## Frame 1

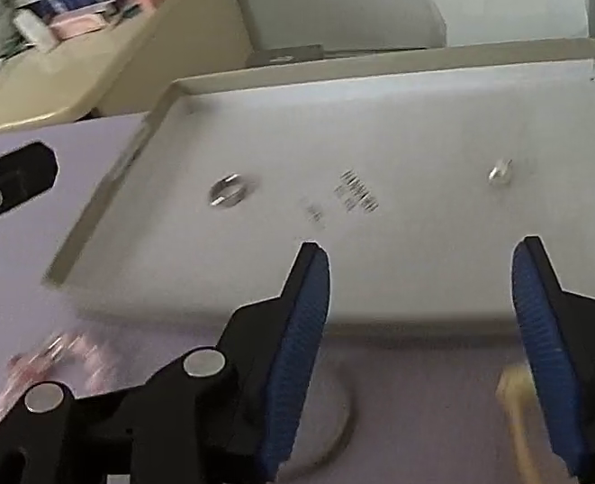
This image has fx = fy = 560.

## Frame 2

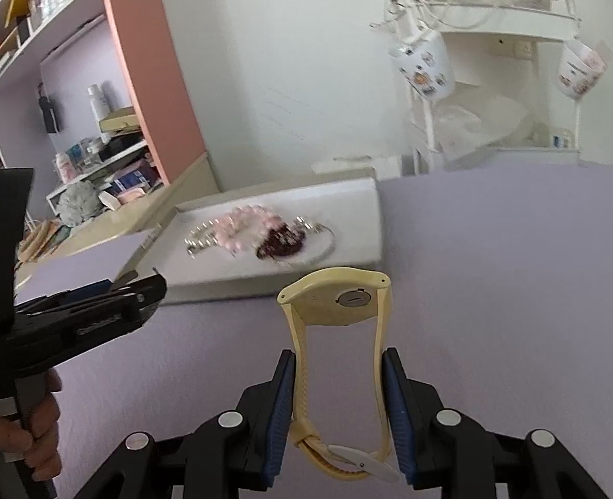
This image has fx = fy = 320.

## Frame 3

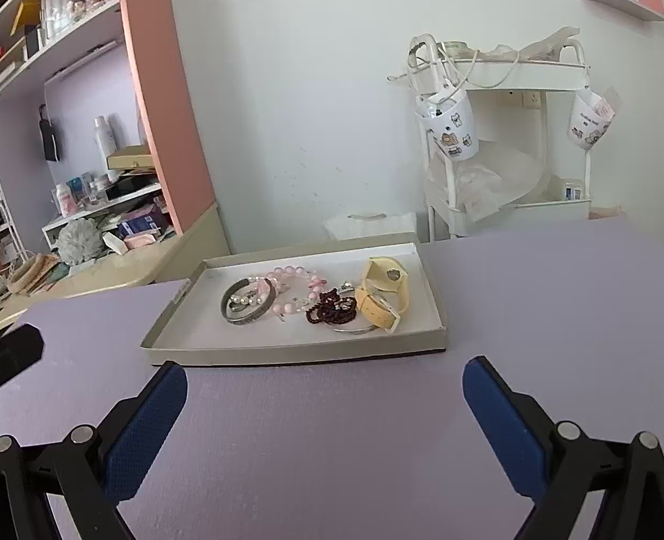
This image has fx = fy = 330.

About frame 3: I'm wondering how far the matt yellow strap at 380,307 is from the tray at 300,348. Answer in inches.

3.1

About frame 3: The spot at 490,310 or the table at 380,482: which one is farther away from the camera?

spot at 490,310

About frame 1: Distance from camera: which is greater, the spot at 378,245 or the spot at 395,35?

spot at 395,35

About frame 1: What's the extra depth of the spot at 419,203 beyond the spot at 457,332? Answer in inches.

2.7

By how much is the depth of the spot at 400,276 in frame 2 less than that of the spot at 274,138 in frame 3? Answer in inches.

22.4

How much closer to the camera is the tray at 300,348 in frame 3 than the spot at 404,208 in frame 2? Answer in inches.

2.6

